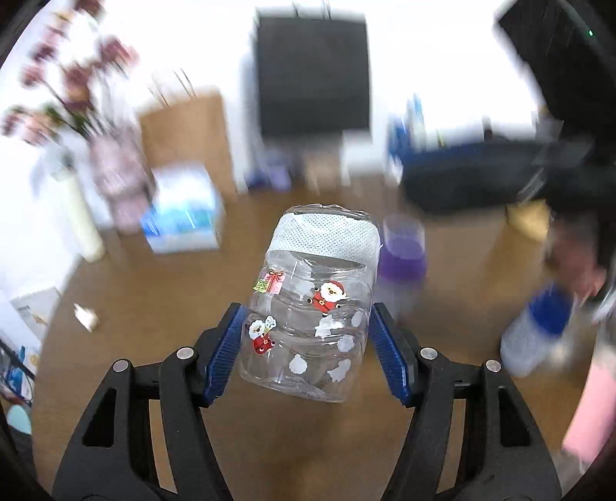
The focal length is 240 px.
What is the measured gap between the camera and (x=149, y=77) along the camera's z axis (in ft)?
1.178

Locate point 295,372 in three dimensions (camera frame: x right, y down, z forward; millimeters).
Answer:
(-4, 56, 94)

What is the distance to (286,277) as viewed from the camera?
4.73 inches

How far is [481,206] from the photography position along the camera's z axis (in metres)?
0.056

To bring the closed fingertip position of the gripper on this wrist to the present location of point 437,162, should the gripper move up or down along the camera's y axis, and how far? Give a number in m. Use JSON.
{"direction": "up", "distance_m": 0.060}

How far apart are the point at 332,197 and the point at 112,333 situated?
20.70 inches

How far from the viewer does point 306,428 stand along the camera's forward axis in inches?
6.28

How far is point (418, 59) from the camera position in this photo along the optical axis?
55.5 centimetres

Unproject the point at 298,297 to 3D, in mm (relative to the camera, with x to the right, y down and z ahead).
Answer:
(-4, 25, 114)

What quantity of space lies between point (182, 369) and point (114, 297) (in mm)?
339

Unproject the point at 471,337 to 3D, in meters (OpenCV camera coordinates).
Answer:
(0.203, 0.112, 0.222)

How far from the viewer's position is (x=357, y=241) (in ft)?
0.413

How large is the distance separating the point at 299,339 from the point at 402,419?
0.513 feet

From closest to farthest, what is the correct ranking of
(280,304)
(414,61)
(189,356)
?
(189,356)
(280,304)
(414,61)

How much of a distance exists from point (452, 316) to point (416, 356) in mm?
239

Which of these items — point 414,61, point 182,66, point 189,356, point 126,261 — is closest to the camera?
point 189,356

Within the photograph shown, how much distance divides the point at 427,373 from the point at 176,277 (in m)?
0.353

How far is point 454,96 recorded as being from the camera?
67.8 centimetres

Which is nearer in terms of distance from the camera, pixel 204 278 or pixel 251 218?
pixel 204 278

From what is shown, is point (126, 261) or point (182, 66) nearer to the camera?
point (126, 261)

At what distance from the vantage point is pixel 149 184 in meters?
0.462

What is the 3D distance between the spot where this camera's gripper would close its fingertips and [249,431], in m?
0.137

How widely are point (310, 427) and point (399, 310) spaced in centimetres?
14.4

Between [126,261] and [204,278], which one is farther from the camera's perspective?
[126,261]

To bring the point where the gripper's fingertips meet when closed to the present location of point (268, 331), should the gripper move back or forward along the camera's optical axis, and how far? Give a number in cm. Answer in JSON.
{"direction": "back", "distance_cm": 2.7}

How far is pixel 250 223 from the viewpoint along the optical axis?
18.02 inches

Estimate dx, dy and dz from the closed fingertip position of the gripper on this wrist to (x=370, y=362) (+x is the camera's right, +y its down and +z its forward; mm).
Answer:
(66, 84, 84)
